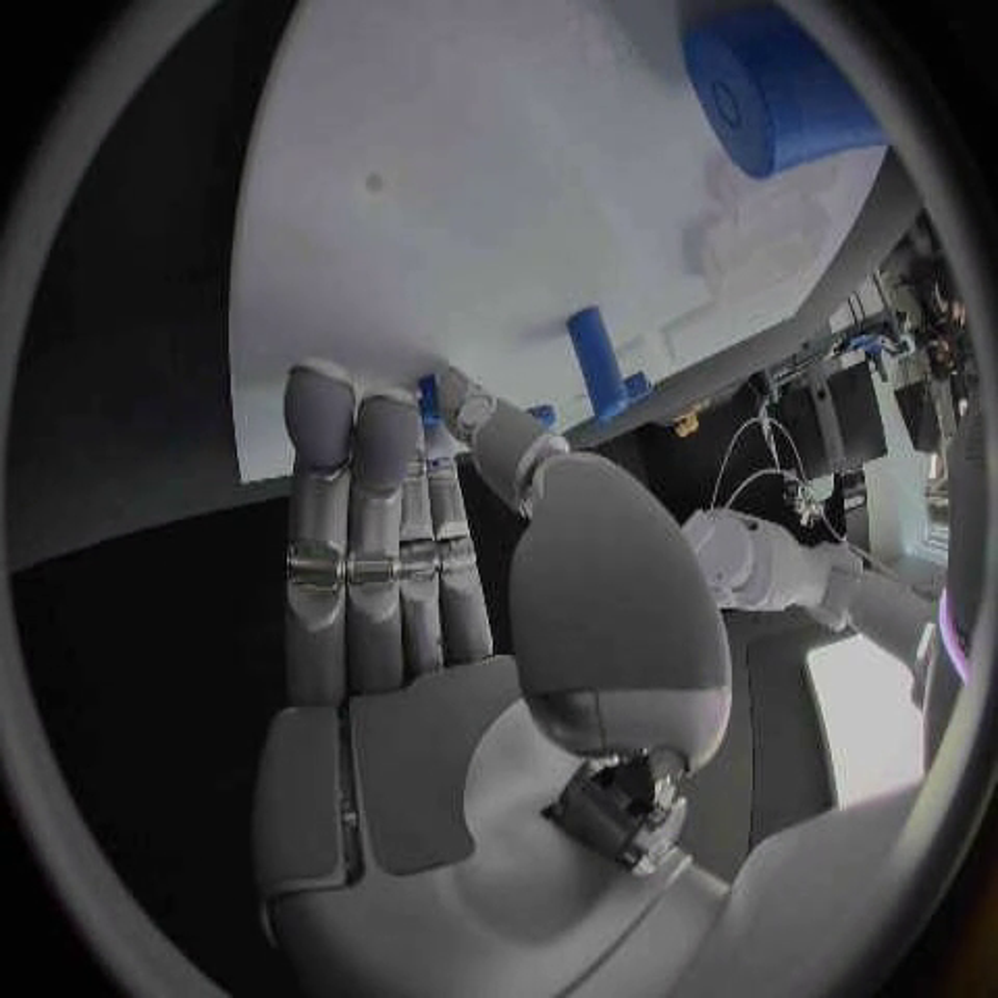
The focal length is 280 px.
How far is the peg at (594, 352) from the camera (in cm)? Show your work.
Real span ~ 4.3 cm
Edges: (581, 311), (614, 414)
Span in the image = sqrt((614 - 581)**2 + (414 - 311)**2) = 108 px
Depth = focal length * real span / span in the image = 280 * 4.3 / 108 = 11.1 cm
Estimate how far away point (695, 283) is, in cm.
11.5
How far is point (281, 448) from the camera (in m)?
0.139
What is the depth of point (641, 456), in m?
2.720
